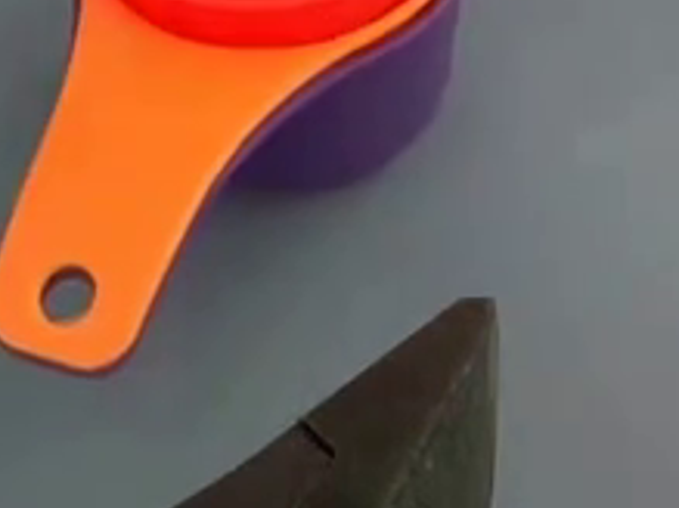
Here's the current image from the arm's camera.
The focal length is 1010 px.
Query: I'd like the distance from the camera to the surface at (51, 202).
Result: around 205 mm
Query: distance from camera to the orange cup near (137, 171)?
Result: around 205 mm
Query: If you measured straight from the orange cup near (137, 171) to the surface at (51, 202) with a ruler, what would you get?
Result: around 16 mm
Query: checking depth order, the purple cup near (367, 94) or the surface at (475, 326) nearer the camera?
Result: the surface at (475, 326)
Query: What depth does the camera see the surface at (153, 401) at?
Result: around 237 mm
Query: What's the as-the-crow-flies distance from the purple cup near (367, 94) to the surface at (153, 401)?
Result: around 82 mm
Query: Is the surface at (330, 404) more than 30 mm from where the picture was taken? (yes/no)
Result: yes
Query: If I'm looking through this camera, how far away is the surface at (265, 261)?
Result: around 252 mm
